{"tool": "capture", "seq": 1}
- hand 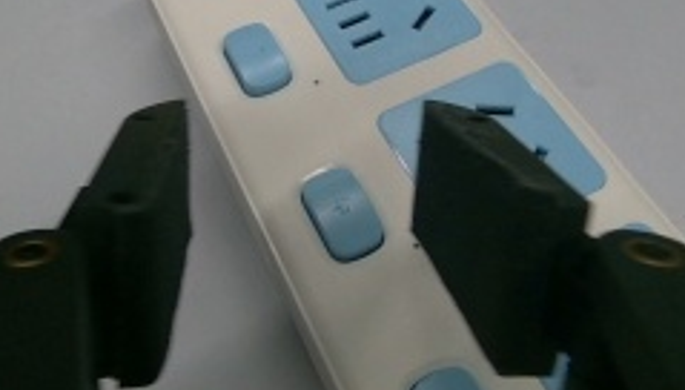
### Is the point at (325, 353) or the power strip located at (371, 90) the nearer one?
The point at (325, 353)

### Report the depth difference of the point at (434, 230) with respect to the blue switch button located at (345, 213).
-2.7 centimeters

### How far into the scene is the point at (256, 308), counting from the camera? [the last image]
14.7 centimeters

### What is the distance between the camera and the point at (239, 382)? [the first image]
14.0 centimeters

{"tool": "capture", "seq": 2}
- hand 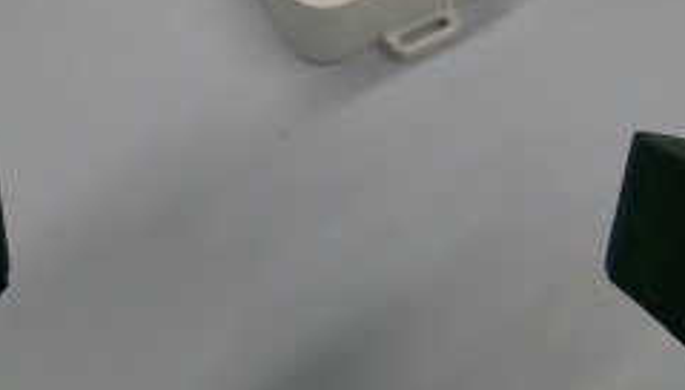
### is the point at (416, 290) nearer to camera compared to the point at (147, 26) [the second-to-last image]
Yes

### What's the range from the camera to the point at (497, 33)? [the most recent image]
18.9 centimeters

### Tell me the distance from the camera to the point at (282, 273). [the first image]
12.2 centimeters

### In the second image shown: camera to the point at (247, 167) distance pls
17.4 centimeters

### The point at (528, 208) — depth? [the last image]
16.9 centimeters

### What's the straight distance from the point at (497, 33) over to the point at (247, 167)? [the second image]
8.4 centimeters

